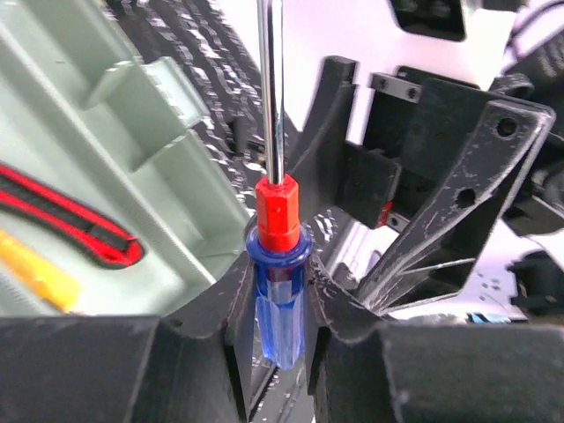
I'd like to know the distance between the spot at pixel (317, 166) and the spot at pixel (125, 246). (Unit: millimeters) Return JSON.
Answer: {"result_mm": 197}
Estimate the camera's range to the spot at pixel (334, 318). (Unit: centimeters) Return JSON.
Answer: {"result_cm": 7.8}
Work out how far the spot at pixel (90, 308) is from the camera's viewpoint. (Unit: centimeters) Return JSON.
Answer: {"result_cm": 29.1}
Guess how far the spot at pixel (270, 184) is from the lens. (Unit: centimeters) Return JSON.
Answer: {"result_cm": 10.8}
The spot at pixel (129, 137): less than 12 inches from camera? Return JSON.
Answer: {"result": false}
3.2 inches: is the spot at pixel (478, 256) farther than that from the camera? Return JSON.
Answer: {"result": true}
